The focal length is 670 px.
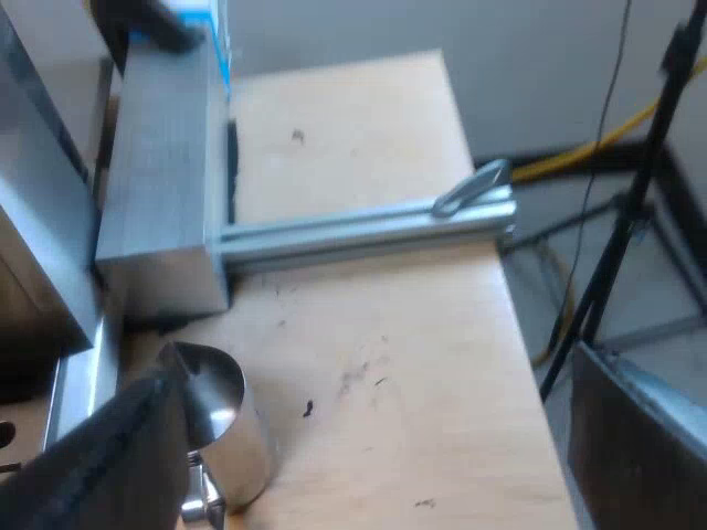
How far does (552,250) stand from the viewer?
4.907 ft

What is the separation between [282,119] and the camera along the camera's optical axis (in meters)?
0.69

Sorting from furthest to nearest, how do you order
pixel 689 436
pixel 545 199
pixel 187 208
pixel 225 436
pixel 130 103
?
pixel 545 199, pixel 130 103, pixel 187 208, pixel 225 436, pixel 689 436

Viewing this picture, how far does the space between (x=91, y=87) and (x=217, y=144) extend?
0.16 metres

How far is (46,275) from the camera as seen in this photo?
412 millimetres

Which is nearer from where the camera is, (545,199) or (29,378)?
(29,378)

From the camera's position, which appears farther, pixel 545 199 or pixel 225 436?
pixel 545 199

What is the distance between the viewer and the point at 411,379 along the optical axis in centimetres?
49.1

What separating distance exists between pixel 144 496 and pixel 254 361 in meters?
0.43

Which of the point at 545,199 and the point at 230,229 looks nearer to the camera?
the point at 230,229

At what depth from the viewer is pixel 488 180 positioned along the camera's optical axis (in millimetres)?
558

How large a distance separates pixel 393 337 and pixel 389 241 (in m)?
0.09

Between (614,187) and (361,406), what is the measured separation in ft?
4.22

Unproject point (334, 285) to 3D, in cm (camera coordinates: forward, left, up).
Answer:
(55.1, 2.4, -0.7)

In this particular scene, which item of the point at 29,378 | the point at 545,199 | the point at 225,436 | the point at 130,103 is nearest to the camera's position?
the point at 225,436

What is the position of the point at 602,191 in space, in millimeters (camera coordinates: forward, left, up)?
(1578, -556, 199)

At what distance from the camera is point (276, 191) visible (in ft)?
2.05

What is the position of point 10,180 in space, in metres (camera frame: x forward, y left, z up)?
(0.387, 0.201, 0.055)

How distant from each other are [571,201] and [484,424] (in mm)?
1212

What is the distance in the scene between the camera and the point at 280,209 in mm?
611

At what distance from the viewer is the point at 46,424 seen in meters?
0.42

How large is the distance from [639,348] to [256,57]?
916mm

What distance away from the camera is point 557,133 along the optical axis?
146.7 cm
